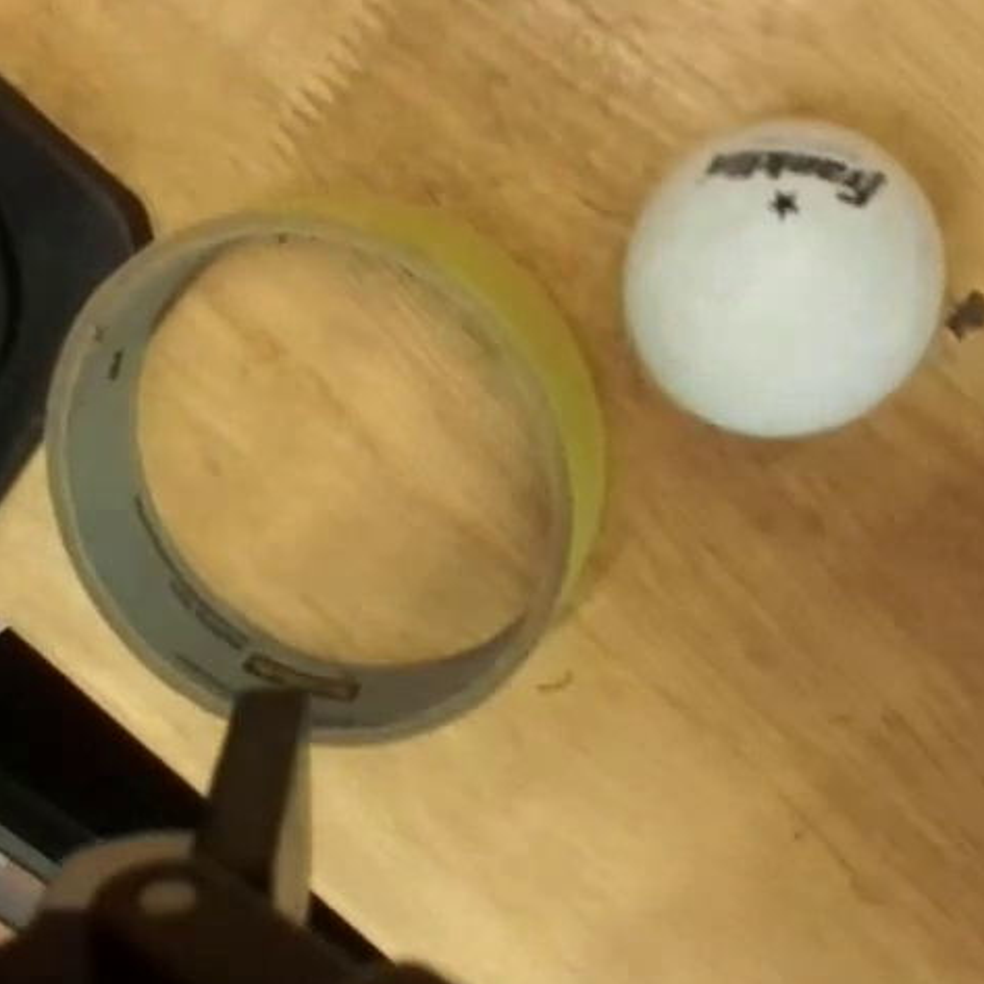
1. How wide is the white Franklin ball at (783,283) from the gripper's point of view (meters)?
~0.039 m
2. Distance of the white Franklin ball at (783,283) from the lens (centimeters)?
~18.0 cm
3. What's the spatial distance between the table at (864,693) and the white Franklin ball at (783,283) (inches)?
~3.1 in
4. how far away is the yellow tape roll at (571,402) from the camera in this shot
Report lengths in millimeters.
~219 mm
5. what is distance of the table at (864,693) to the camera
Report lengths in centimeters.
~23.4 cm
